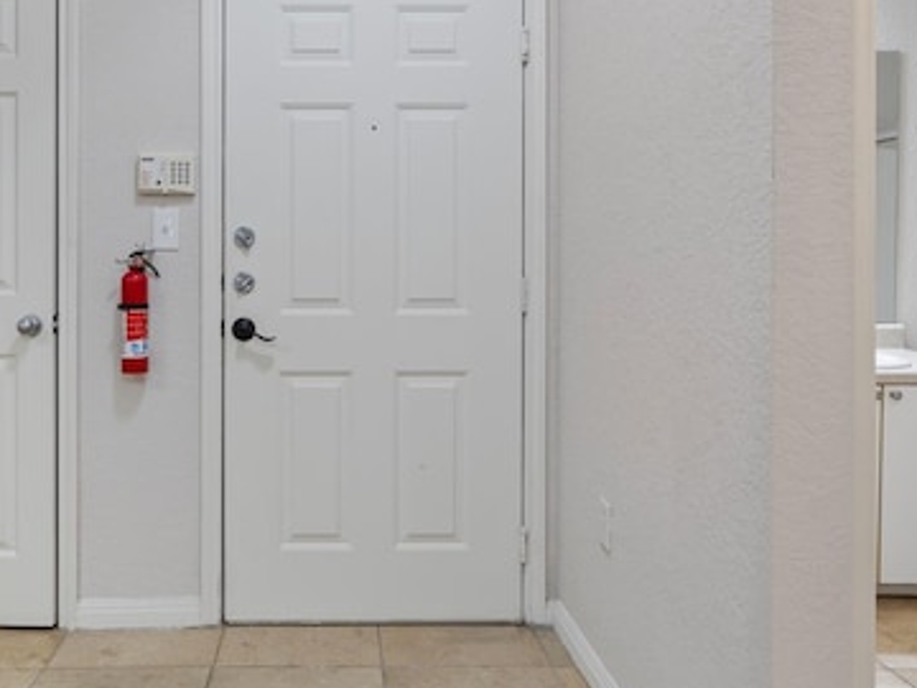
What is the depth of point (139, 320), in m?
2.47
